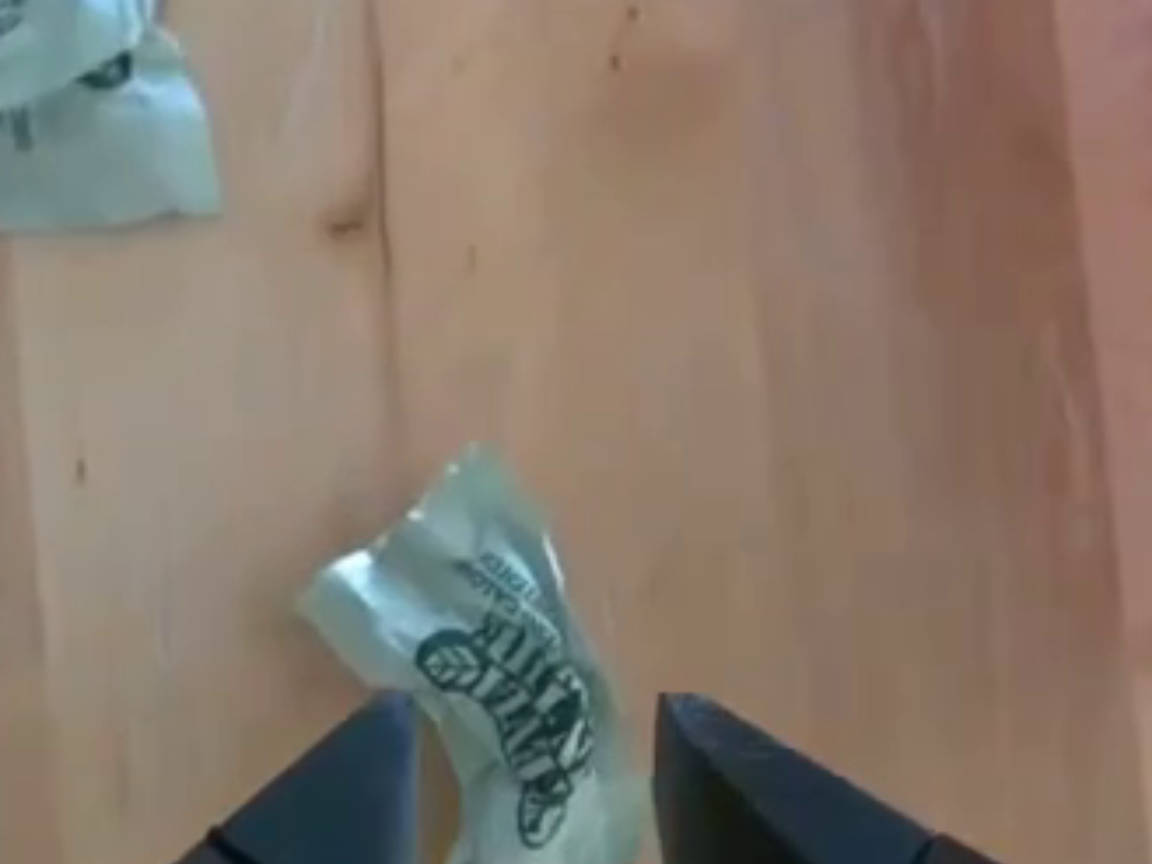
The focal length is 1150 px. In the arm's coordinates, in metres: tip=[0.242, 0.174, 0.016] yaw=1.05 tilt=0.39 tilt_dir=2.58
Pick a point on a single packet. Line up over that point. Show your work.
Single packet: at (477, 669)
Spot straight below the gripper: (543, 731)
Gap right in the picture ≈ -0.008 m
Gap up in the picture ≈ 0.007 m
Picture right, in the arm's axes = (cos(yaw), sin(yaw)) = (cos(1.05), sin(1.05)) = (0.498, 0.867)
Picture up, in the arm's axes = (-sin(yaw), cos(yaw)) = (-0.867, 0.498)
Move = gap right × picture right + gap up × picture up = -0.008 × (0.498, 0.867) + 0.007 × (-0.867, 0.498) = (-0.010, -0.003) m
Target = tip + move = (0.242, 0.174) + (-0.010, -0.003) = (0.232, 0.171) m
Distance to move = √((-0.010)² + (-0.003)²) = 0.010 m
Already lined up (within 0.02 m)? 0.010 < 0.02, so yes
